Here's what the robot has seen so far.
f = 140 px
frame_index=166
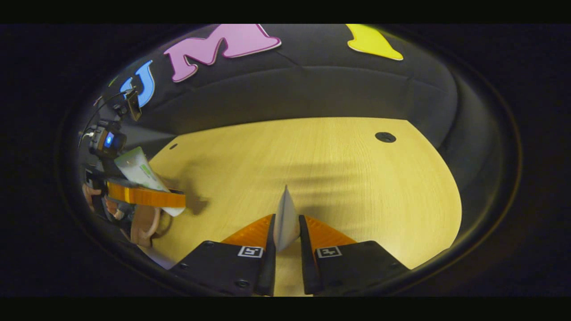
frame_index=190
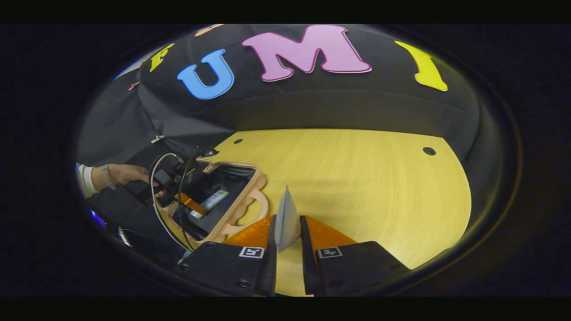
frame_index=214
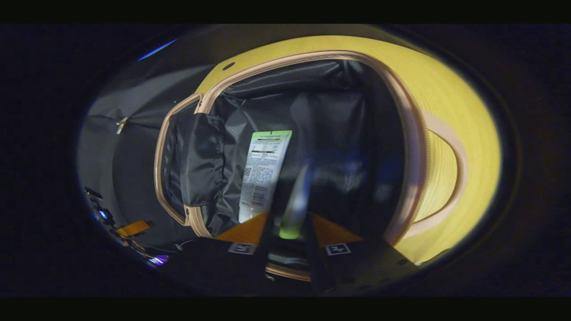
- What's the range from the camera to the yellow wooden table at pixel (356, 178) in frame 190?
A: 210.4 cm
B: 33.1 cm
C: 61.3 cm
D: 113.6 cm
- B
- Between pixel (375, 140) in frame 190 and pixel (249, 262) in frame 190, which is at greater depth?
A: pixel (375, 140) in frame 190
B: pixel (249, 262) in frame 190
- A
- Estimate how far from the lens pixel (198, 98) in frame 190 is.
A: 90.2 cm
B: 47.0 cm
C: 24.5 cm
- B
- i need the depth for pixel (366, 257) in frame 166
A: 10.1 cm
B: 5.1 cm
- B
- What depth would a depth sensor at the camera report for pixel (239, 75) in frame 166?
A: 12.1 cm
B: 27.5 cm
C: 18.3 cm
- B
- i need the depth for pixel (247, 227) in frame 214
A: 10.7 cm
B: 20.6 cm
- A
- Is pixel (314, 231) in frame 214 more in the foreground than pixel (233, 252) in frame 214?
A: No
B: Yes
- A
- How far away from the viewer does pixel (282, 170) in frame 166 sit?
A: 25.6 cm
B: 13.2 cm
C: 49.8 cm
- A
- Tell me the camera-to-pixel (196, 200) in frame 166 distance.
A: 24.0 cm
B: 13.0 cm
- A
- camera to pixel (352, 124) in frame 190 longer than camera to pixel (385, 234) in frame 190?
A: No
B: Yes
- B
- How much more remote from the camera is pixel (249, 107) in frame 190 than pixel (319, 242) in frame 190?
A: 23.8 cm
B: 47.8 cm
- B
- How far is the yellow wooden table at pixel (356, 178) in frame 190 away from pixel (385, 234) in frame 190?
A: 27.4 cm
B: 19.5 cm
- B
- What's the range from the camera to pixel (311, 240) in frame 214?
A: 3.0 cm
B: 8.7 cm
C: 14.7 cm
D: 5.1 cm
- B
